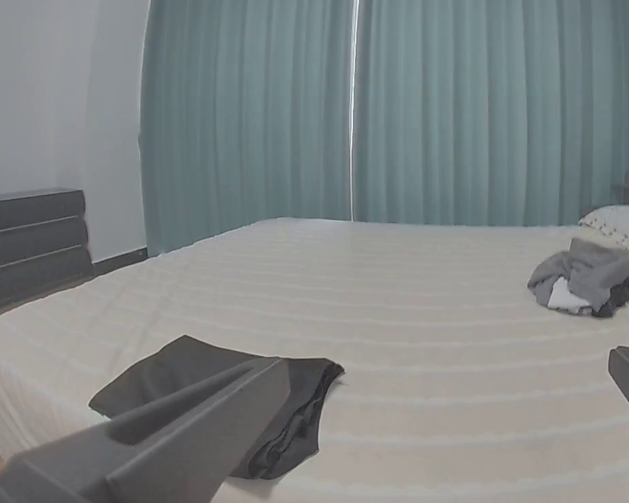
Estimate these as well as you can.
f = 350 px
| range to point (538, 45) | 1.40 m. |
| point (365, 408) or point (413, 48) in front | Point (365, 408). |
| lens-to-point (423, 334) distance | 0.64 m. |
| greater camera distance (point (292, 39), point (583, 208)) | Point (292, 39). |
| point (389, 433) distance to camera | 0.41 m. |
